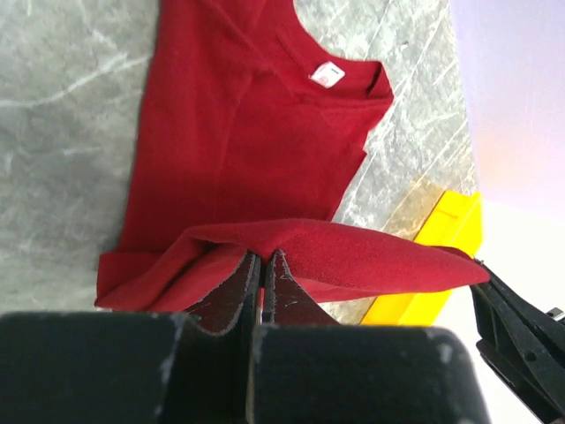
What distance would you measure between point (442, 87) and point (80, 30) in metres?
0.463

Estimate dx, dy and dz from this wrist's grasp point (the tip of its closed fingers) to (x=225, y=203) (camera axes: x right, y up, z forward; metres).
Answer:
(-0.040, 0.027, 0.138)

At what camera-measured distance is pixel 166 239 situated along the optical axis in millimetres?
260

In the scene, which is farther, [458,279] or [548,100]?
[548,100]

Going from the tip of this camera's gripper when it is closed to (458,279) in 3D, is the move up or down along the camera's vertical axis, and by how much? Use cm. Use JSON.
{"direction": "down", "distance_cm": 3.1}

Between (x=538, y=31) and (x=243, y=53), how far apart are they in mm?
358

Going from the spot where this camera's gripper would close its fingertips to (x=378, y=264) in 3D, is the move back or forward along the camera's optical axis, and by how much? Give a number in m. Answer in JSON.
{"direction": "forward", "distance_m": 0.039}

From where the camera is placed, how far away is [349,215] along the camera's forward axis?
453mm

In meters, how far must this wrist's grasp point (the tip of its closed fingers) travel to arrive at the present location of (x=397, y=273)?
0.090

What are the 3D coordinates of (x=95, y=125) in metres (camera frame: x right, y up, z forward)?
(-0.111, 0.053, 0.205)

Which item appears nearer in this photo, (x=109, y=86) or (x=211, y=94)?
(x=109, y=86)

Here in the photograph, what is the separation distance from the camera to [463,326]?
0.788 m

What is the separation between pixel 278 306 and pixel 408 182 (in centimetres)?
49.9

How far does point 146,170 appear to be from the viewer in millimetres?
232

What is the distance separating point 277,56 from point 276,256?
0.195m

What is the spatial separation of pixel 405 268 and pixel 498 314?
0.470 ft

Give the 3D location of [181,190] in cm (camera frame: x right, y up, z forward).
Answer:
(-7.3, 1.7, 25.3)

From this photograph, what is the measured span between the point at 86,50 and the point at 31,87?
0.034 m

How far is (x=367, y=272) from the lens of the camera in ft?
0.605

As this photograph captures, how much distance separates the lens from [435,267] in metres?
0.226

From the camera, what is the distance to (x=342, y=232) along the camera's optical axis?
0.180 m

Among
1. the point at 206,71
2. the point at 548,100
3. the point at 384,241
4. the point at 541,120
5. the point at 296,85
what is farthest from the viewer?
the point at 541,120

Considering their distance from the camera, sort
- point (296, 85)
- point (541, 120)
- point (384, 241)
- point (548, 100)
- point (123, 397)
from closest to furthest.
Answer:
point (123, 397) → point (384, 241) → point (296, 85) → point (548, 100) → point (541, 120)

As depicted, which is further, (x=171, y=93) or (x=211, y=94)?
(x=211, y=94)

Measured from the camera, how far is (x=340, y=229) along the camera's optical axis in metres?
0.181

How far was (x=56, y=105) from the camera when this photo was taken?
0.616 feet

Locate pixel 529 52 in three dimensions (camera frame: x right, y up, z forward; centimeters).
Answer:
(30.1, 19.6, 41.5)
